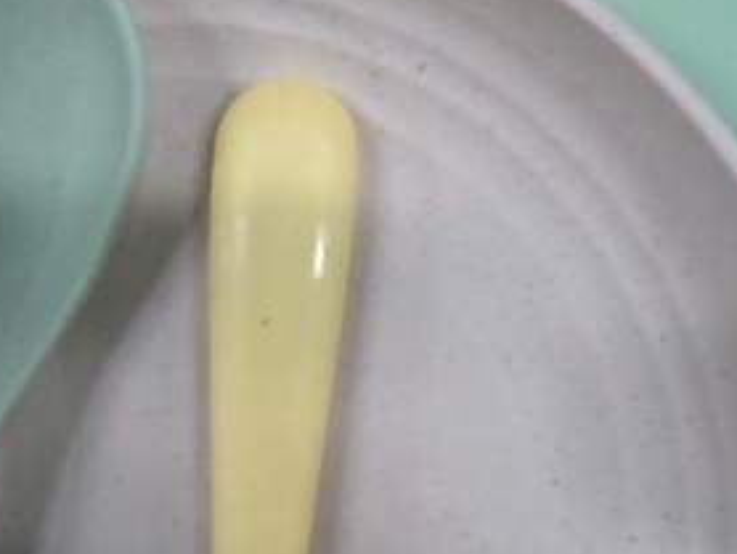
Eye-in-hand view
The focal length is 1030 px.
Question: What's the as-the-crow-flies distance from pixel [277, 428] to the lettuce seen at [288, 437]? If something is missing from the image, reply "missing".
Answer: missing

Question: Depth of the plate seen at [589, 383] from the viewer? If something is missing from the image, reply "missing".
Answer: 16 centimetres

